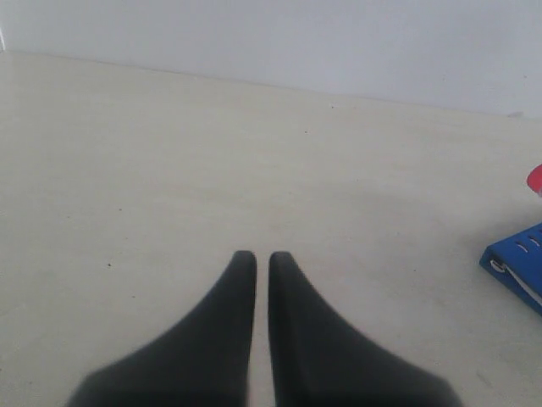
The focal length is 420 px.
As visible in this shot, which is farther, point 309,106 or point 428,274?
point 309,106

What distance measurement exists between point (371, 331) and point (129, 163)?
0.306 metres

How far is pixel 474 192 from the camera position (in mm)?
482

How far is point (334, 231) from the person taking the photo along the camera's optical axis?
1.319 ft

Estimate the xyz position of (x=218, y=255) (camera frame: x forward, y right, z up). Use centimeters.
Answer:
(36.3, -4.4, -6.2)

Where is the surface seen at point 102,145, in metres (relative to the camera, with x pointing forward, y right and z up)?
(0.487, -0.194, 0.046)

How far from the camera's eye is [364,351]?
0.065m

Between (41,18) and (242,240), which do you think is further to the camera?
(41,18)

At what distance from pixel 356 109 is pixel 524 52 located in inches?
9.79

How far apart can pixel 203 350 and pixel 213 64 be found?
2.083ft

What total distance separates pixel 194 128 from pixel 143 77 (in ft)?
0.584

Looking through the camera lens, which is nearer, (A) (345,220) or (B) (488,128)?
(A) (345,220)

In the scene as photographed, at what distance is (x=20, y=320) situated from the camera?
0.968 feet

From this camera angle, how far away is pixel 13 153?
0.458m

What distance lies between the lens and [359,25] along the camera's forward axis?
1.974ft

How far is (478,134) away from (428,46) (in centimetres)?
14.6

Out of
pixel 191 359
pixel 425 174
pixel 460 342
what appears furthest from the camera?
pixel 425 174

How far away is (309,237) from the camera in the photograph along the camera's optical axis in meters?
0.392

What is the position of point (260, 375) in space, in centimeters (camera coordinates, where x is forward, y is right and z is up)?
(28.1, -0.6, -12.7)

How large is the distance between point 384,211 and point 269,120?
8.64 inches

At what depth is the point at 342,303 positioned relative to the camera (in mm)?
334

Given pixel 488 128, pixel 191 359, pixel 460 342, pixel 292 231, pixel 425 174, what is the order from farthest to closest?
pixel 488 128
pixel 425 174
pixel 292 231
pixel 460 342
pixel 191 359

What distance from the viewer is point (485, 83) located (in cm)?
63.9
